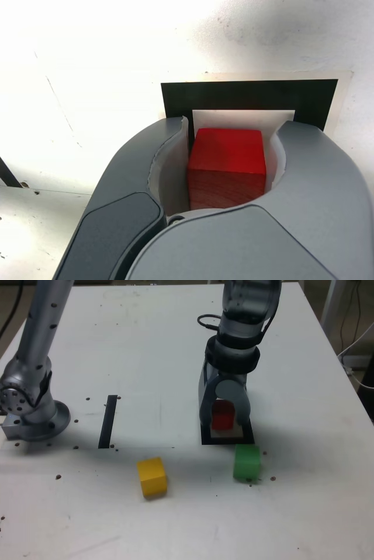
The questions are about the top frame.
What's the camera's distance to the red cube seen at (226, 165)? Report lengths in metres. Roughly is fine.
I'd estimate 0.12 metres.
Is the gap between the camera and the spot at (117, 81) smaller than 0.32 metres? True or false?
true
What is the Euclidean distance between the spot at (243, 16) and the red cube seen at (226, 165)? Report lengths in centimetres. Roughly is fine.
Straight line: 7 centimetres.
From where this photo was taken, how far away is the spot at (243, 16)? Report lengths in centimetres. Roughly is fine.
The camera is 11 centimetres from the spot at (243, 16).
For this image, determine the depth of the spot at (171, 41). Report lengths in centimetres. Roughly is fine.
Somewhere near 12 centimetres.
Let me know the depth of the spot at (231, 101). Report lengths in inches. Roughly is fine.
5 inches.
